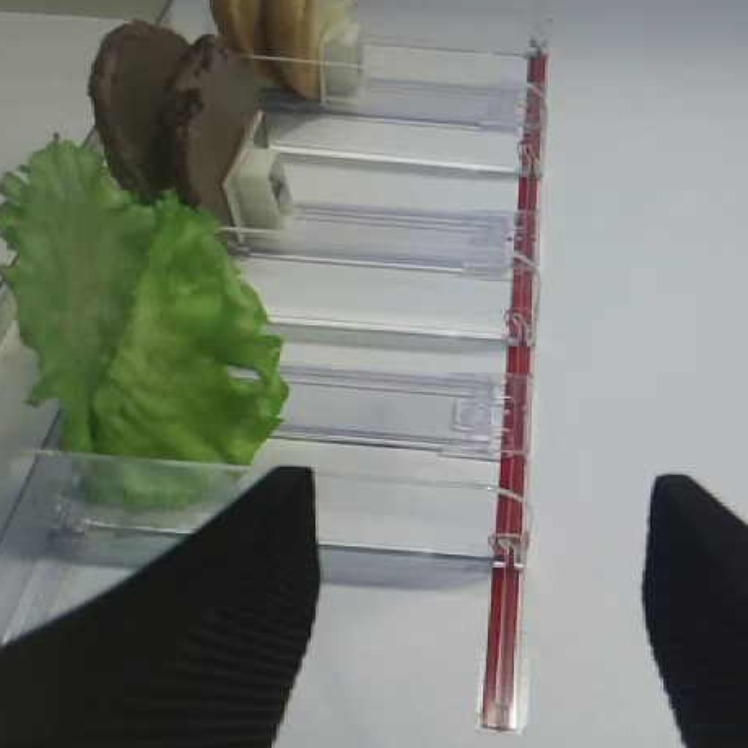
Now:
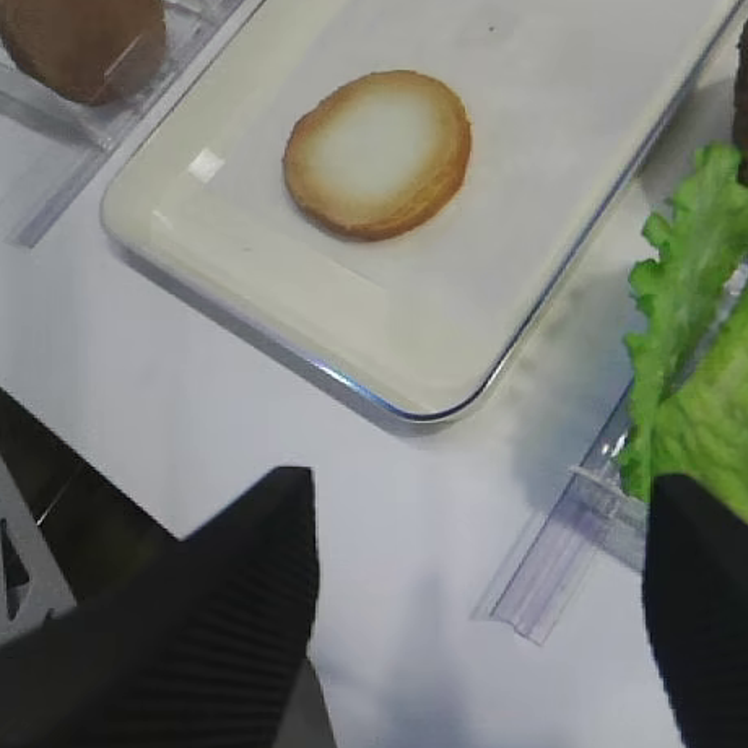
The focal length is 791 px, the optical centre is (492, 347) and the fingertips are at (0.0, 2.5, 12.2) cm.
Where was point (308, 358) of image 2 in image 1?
out of view
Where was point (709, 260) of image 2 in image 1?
[112, 266]
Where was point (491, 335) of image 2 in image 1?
out of view
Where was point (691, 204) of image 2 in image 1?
[52, 180]
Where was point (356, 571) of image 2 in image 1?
out of view
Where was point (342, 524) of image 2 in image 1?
out of view
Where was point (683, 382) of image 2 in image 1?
[112, 362]
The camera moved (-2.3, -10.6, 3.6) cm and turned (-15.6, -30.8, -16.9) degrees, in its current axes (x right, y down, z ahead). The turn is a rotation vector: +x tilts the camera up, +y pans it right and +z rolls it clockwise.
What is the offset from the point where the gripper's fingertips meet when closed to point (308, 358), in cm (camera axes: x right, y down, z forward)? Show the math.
In image 1: out of view, so can't triangulate
Depth ≈ 35.0 cm
Right of the camera = (x − centre x) × depth / focal length = (308 − 492) × 35.0 / 791 = -8.1 cm
Down from the camera = (y − centre y) × depth / focal length = (358 − 347) × 35.0 / 791 = 0.5 cm
Offset = (right, down, depth) − fingertips = (-8.1, 0.5, 35.0) − (0.0, 2.5, 12.2) = (-8.1, -2.0, 22.8) cm
Would closing now pinch that exact spot? no
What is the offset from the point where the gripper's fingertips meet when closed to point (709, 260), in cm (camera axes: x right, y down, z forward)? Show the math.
In image 1: (112, 266)
Lens distortion: small
With the camera's turn undone = (112, 266) rotated by (15.6, 30.8, 16.9) degrees = (620, 7)
Shift in y = 7 − 260 = -253 px
Pixels from centre = 7 − 347 = -340 px
Depth = (focal length × move down − pixels from centre × move ahead) / shift = (791 × (-10.6) − (-340) × 3.6) / (-253) = (-8384.6 − (-1224)) / (-253) = -7160.6 / (-253) = 28.3 cm
Right of the camera = (x − centre x) × depth / focal length = (709 − 492) × 28.3 / 791 = 7.8 cm
Down from the camera = (y − centre y) × depth / focal length = (260 − 347) × 28.3 / 791 = -3.1 cm
Offset = (right, down, depth) − fingertips = (7.8, -3.1, 28.3) − (0.0, 2.5, 12.2) = (7.8, -5.6, 16.1) cm
Would closing now pinch that exact spot? no
